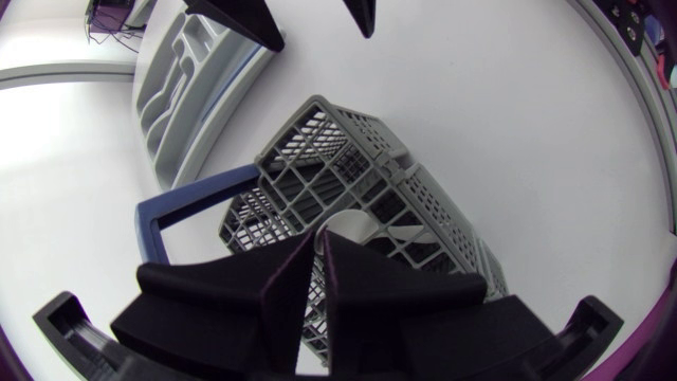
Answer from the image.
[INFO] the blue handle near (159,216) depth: 8.7 centimeters.
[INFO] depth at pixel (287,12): 26.3 centimeters.
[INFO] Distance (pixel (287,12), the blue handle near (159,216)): 29.2 centimeters.
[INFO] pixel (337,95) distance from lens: 25.0 centimeters.
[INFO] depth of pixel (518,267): 17.9 centimeters.
